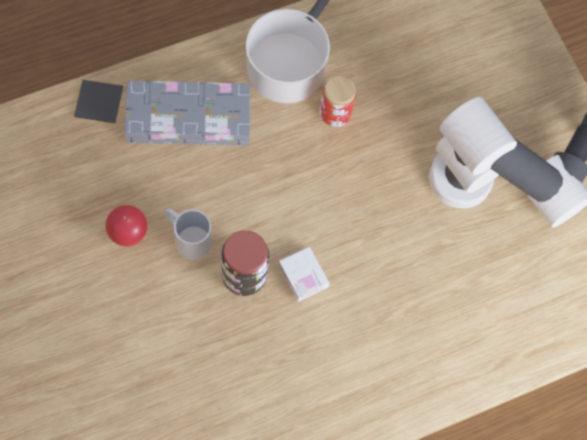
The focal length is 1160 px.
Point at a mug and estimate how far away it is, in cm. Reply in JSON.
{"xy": [191, 233], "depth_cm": 230.3}
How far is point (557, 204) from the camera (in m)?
2.264
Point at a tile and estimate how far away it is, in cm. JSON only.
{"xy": [98, 101], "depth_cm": 239.0}
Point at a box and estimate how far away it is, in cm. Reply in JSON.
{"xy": [187, 113], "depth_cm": 234.1}
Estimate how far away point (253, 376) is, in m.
2.215
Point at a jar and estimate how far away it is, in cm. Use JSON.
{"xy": [244, 263], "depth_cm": 213.4}
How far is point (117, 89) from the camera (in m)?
2.402
